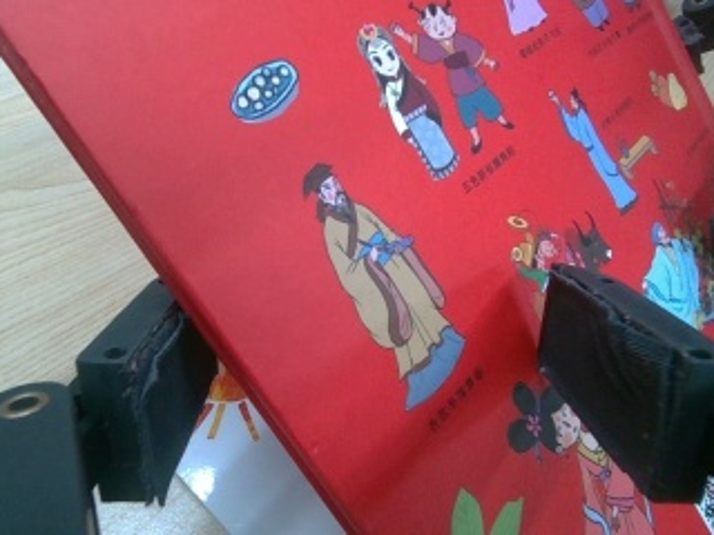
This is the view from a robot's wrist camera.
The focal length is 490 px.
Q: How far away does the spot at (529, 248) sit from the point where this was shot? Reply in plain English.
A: The distance between the lens and the spot at (529, 248) is 10.0 cm.
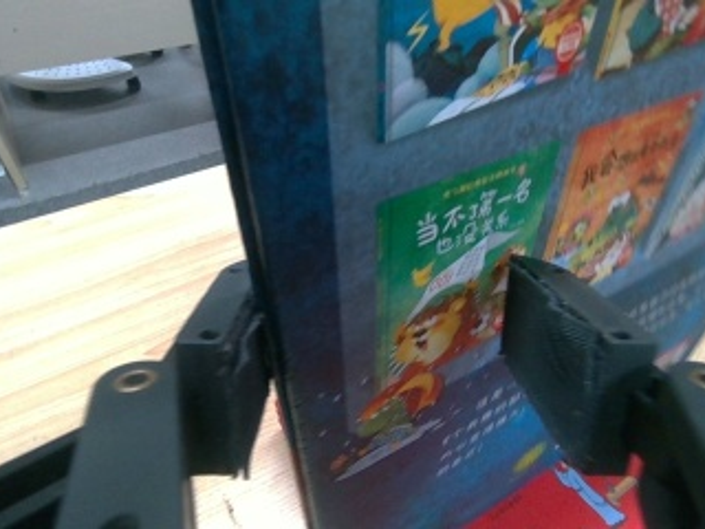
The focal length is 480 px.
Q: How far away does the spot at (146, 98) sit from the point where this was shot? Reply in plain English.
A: The distance between the lens and the spot at (146, 98) is 174.5 cm.
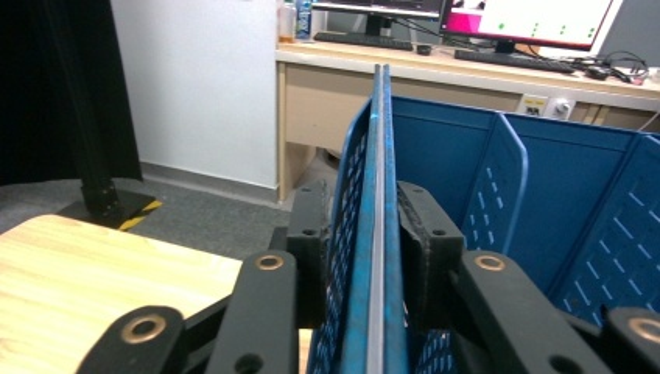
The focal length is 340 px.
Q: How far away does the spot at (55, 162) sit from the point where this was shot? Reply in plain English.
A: The distance between the lens and the spot at (55, 162) is 137.5 cm.
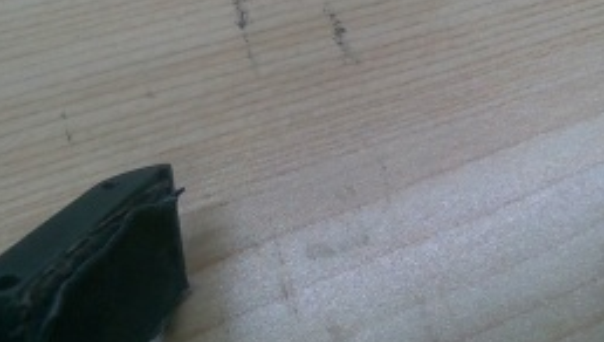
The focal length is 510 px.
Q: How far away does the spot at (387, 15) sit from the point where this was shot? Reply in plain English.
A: The distance between the lens and the spot at (387, 15) is 12.0 cm.
